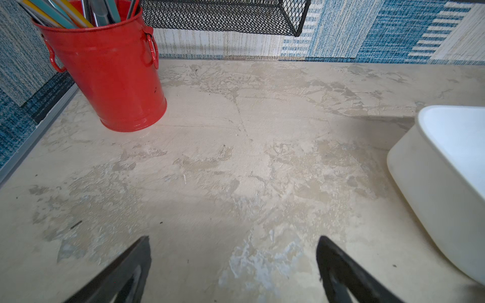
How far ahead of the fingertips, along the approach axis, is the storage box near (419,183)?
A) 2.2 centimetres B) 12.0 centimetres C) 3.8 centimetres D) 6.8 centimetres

D

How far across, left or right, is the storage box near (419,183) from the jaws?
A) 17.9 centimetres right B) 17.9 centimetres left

A

